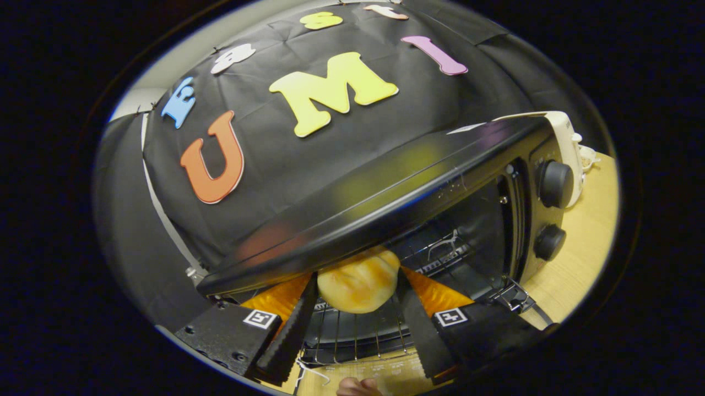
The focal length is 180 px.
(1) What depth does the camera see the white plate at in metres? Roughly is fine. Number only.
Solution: no white plate visible
(2) Please verify whether the lens is less than 0.23 m from the bread roll. Answer yes or no.
Solution: yes
